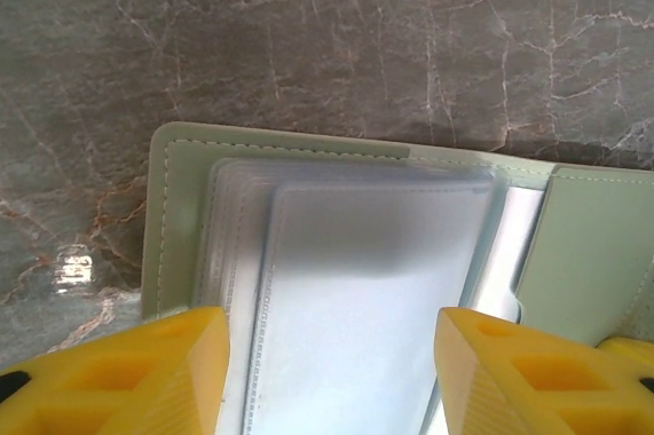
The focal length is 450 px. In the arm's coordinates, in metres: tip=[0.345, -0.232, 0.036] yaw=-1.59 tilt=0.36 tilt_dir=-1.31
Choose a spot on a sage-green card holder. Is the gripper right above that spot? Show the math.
Sage-green card holder: at (607, 222)
Going straight down, the gripper lands at: (316, 300)
Error right in the picture ~ 0.094 m
Error up in the picture ~ -0.002 m
Picture right, in the arm's axes = (cos(yaw), sin(yaw)) = (cos(-1.59), sin(-1.59)) = (-0.019, -1.000)
Picture up, in the arm's axes = (-sin(yaw), cos(yaw)) = (1.000, -0.019)
Move = error right * picture right + error up * picture up = 0.094 * (-0.019, -1.000) + (-0.002) * (1.000, -0.019) = (-0.004, -0.094) m
New position = tip + move = (0.345, -0.232) + (-0.004, -0.094) = (0.341, -0.326) m
Distance to move = sqrt((-0.004)**2 + (-0.094)**2) = 0.094 m
Lined up (within 0.02 m)? 0.094 >= 0.02, so no
